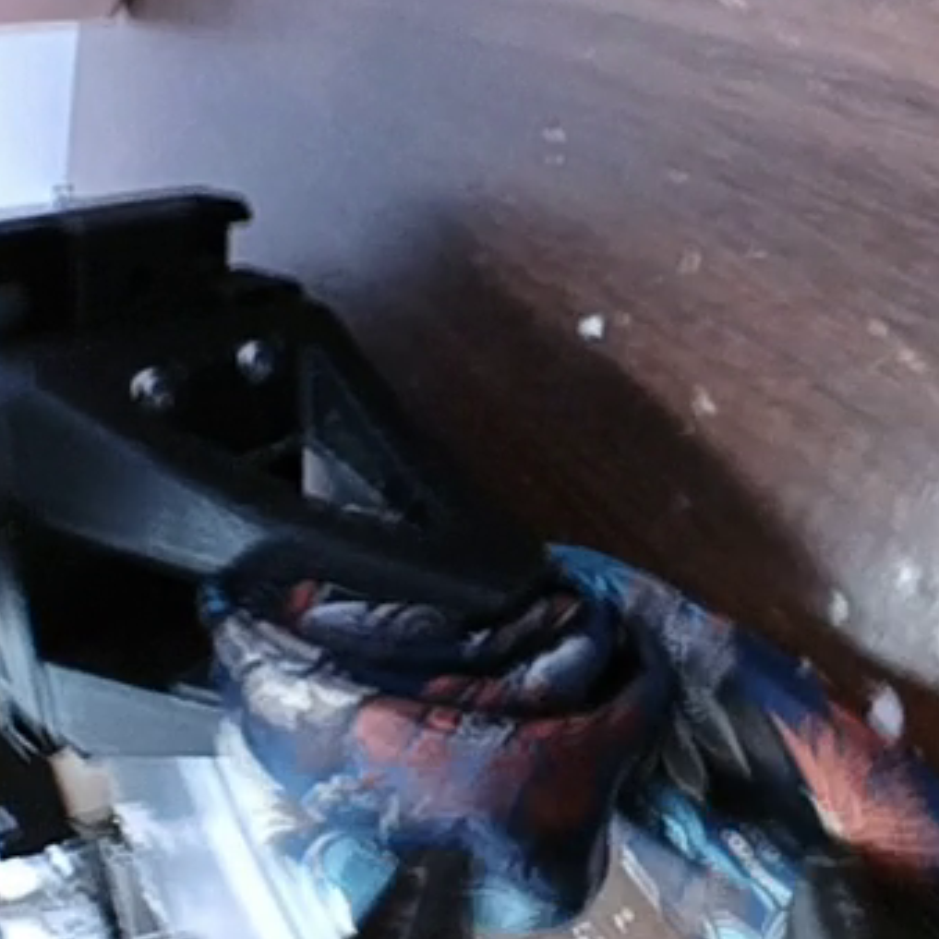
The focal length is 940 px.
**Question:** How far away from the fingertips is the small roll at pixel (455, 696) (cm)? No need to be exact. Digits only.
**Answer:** 3

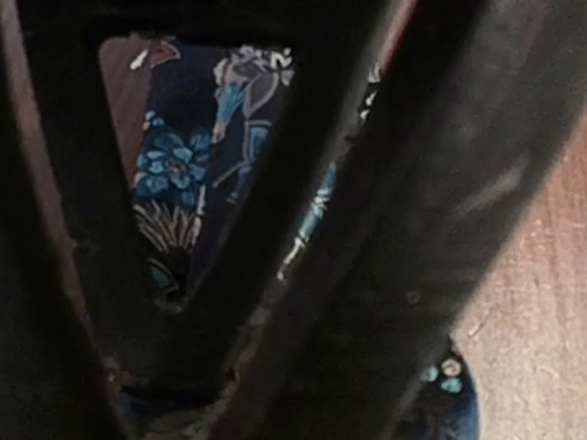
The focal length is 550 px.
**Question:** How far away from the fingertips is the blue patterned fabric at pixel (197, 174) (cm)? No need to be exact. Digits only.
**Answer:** 6

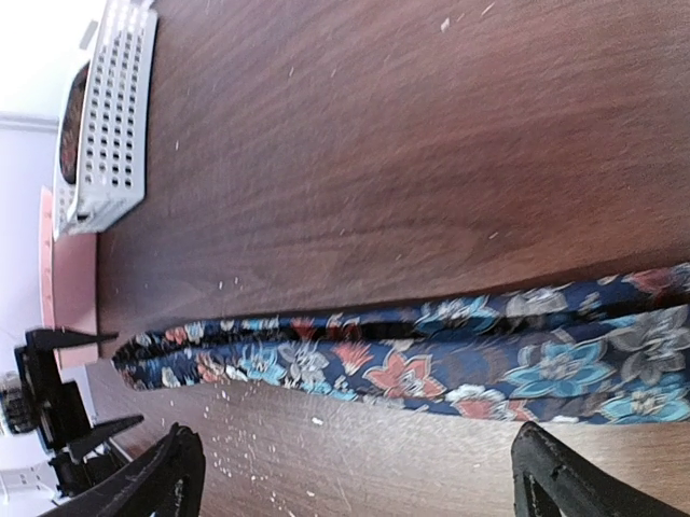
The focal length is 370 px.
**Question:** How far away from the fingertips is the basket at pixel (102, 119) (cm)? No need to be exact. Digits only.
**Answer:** 40

